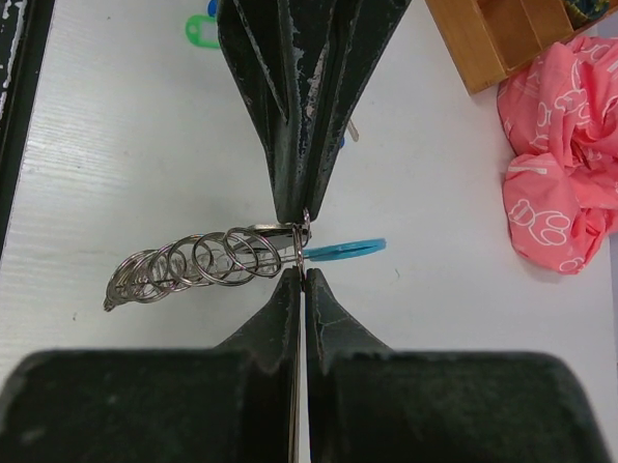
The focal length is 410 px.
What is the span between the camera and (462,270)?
1.395 feet

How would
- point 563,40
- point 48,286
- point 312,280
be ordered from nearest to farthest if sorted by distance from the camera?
point 312,280, point 48,286, point 563,40

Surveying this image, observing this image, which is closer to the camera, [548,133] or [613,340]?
[548,133]

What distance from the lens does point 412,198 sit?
40.3 centimetres

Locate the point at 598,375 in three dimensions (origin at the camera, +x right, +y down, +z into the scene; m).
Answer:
(0.378, 0.188, 0.522)

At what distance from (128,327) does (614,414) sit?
0.610m

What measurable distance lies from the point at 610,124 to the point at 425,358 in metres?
0.531

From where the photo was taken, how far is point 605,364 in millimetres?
531

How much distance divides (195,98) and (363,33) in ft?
0.753

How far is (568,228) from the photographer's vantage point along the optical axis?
432 mm

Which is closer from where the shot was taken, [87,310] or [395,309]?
[87,310]

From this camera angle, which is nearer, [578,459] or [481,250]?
[578,459]

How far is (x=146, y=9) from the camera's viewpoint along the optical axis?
300 millimetres

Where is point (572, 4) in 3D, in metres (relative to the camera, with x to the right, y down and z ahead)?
(0.326, -0.281, 0.494)

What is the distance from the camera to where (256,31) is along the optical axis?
12.7 cm

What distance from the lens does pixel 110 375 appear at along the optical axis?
1.30 inches

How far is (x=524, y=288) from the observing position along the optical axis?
47.0cm

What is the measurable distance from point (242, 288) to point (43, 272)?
0.130m

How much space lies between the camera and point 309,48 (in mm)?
108

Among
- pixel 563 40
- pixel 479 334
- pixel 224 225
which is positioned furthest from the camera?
pixel 563 40

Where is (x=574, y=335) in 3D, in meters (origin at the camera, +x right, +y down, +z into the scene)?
(0.337, 0.132, 0.508)

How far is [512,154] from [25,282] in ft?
1.648

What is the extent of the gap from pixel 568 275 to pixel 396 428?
529 mm
